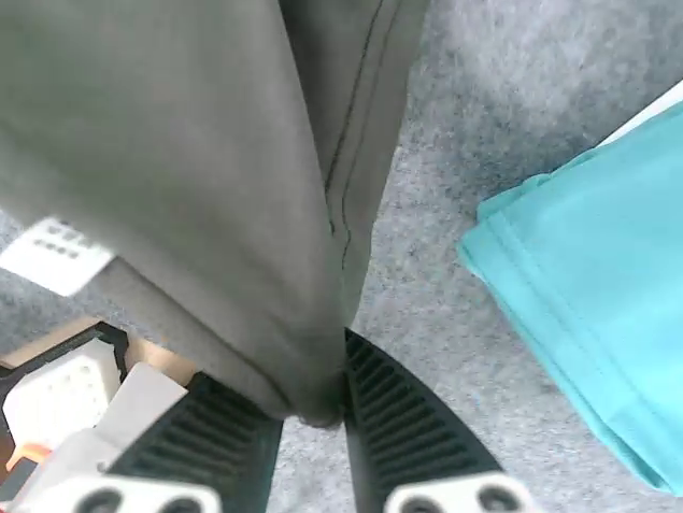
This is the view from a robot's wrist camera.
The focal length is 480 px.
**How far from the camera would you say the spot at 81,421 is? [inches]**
9.2

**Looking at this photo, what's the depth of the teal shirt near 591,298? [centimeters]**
17.9

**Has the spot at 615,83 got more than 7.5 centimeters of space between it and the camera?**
Yes

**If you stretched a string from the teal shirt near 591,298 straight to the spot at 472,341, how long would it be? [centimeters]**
6.9

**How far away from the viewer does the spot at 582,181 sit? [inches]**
6.5

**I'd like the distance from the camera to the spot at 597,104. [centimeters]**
19.1

